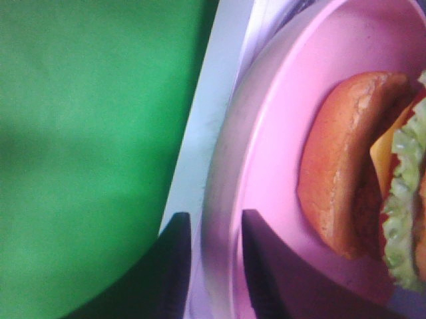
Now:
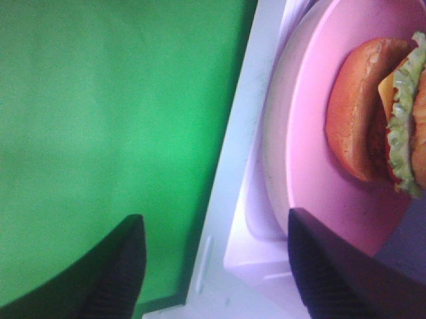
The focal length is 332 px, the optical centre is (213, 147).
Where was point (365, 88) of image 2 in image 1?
[351, 145]
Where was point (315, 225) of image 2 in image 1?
on the gripper
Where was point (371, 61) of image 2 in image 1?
[360, 106]
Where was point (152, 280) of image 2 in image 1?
out of view
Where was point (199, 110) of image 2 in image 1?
[135, 165]
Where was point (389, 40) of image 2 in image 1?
[384, 77]
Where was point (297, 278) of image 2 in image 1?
on the gripper
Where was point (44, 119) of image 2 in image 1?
out of view
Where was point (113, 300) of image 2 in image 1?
on the gripper
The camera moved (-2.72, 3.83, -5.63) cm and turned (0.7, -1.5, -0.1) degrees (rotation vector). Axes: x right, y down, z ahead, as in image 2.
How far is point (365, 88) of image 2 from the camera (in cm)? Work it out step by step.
Match in image 1: (351, 145)
Lens distortion: small
With the camera's turn undone = (351, 145) rotated by (-0.7, 1.5, 0.1) degrees = (361, 149)
Disparity in y = 149 - 88 = 61 px
Pixels from centre = 149 - 147 = 2 px
Depth = (focal length × move down - pixels from centre × move ahead) / disparity = (332 × 3.83 - 2 × (-5.63)) / 61 = (1271.56 - (-11.26)) / 61 = 1282.82 / 61 = 21.0 cm
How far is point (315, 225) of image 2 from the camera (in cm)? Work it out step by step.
Match in image 1: it moves with the camera, so can't triangulate
Depth by eye ≈ 10.4 cm
